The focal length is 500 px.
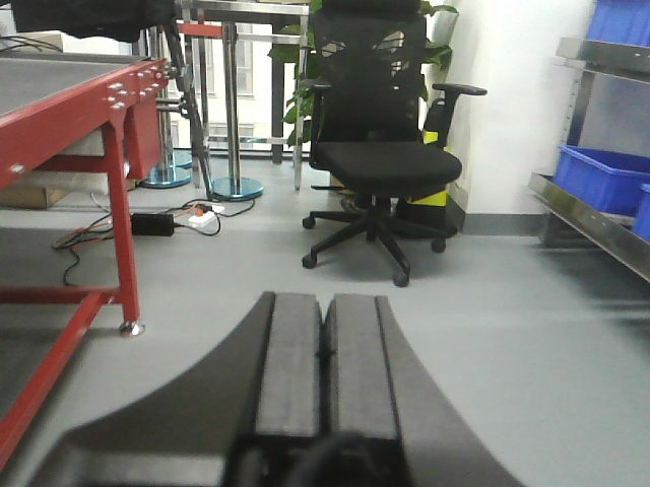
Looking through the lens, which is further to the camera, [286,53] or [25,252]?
[286,53]

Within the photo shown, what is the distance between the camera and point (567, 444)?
122.1cm

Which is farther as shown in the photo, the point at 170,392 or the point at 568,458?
the point at 568,458

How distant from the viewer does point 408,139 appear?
2.292 metres

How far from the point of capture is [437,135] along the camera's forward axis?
7.199 ft

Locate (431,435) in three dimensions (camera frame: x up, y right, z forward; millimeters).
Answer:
(-32, 17, 74)

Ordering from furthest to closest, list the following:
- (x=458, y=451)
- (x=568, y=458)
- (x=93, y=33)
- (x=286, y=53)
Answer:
1. (x=286, y=53)
2. (x=93, y=33)
3. (x=568, y=458)
4. (x=458, y=451)

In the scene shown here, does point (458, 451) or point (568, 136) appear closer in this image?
point (458, 451)

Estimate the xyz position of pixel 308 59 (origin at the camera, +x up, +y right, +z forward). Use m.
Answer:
(0.791, -0.037, 2.478)

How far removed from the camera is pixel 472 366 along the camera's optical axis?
4.825 feet

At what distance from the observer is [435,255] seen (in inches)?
84.61

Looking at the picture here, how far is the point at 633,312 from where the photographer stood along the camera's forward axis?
5.879 feet

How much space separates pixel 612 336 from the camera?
5.416ft

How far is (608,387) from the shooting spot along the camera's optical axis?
1423 millimetres

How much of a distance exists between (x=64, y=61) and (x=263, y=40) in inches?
49.66

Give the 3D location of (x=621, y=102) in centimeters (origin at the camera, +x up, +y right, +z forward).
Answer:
(48.1, 126.4, 209.1)

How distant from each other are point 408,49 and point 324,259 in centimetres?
96.8

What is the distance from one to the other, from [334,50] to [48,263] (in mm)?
1431

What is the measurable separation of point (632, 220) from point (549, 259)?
53.5 cm

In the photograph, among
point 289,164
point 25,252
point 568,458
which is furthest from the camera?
point 289,164

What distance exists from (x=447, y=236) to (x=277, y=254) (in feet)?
2.613

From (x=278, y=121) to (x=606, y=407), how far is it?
2.536 metres

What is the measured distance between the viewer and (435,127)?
2.166 m
